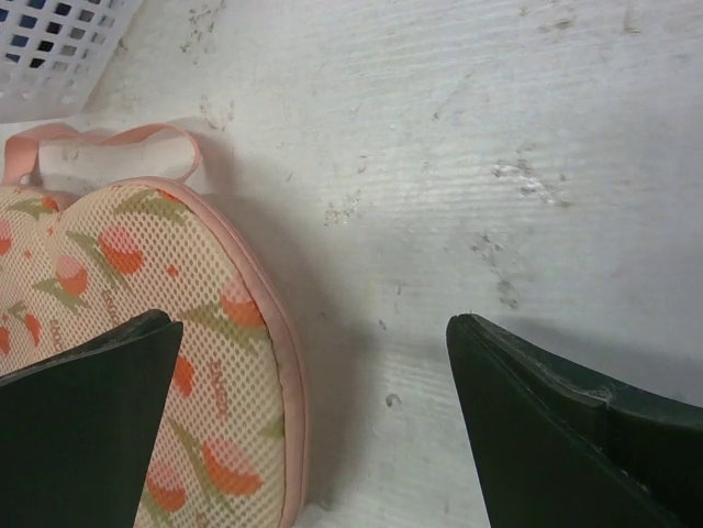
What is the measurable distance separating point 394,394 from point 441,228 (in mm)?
70

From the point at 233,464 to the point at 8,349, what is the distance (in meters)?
0.186

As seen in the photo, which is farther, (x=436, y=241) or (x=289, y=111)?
(x=289, y=111)

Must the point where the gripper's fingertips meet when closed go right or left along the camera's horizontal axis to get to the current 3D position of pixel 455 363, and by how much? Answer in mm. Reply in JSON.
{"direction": "right", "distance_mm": 44}

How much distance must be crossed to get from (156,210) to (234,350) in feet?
0.227

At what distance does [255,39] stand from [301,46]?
2.8cm

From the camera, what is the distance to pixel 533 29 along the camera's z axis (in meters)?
0.167

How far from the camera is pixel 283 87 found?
0.216 metres

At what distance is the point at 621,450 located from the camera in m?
0.069

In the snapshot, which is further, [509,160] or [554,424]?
[509,160]

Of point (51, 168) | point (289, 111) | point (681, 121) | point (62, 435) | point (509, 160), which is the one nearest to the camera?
point (62, 435)

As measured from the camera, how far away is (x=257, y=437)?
7.02 inches

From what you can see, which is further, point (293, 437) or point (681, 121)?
point (293, 437)

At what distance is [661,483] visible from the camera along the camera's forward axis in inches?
2.41

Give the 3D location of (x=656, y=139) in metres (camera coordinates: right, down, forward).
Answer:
(0.094, -0.039, 0.152)

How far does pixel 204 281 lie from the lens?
0.189m

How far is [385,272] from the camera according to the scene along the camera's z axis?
196mm

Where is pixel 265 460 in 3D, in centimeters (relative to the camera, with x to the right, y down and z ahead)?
(-3.2, 7.4, 17.7)

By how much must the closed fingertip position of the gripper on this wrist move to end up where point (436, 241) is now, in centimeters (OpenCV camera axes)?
(4.5, -2.7, 3.7)

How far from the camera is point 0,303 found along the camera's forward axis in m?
0.270

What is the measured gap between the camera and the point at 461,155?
18.0 centimetres

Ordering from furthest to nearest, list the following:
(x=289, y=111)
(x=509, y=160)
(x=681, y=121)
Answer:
(x=289, y=111) > (x=509, y=160) > (x=681, y=121)

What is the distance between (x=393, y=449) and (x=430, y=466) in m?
0.016

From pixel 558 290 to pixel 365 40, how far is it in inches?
4.88

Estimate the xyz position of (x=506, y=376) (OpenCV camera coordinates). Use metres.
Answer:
(0.034, 0.025, 0.107)

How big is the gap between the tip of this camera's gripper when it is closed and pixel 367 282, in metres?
0.056

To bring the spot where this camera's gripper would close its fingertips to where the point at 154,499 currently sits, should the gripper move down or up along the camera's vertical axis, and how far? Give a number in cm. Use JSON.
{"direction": "down", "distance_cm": 8.9}
